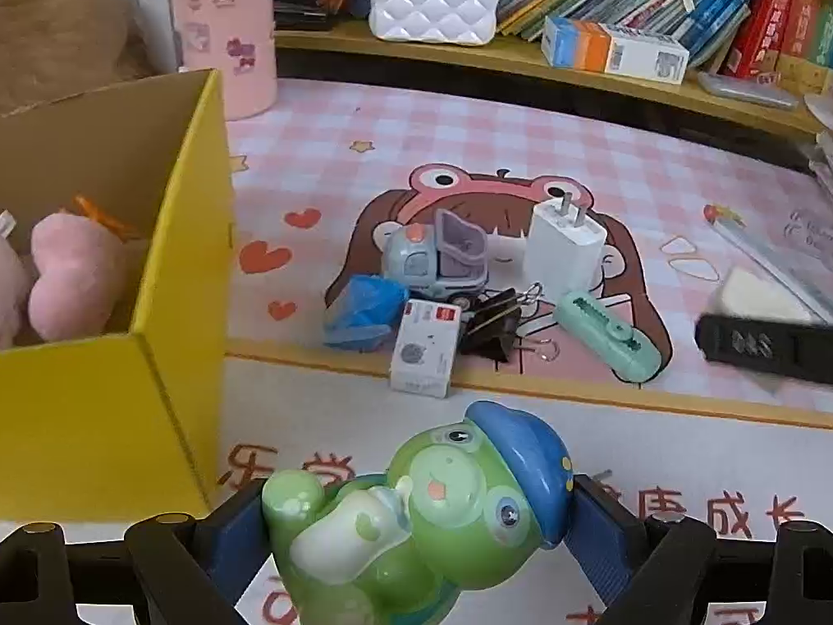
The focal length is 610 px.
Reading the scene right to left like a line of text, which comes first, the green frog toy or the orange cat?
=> the green frog toy
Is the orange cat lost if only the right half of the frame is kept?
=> yes
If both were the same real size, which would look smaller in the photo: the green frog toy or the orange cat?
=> the orange cat
